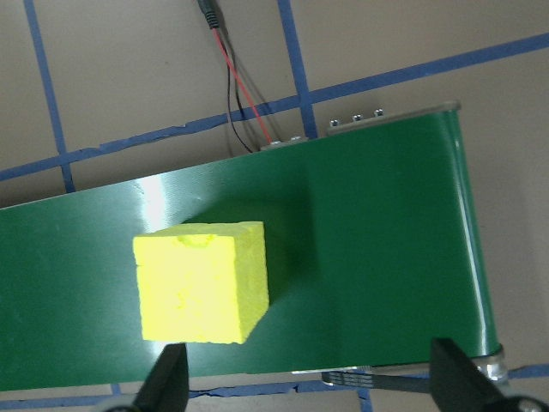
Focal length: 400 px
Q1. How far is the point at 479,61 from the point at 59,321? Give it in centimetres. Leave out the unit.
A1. 37

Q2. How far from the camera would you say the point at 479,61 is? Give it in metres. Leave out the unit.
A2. 0.29

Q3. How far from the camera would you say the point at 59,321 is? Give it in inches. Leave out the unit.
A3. 12

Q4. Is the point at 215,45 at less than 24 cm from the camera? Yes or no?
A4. No

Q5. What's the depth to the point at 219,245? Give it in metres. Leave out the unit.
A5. 0.21

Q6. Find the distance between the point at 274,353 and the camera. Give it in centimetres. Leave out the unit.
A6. 27

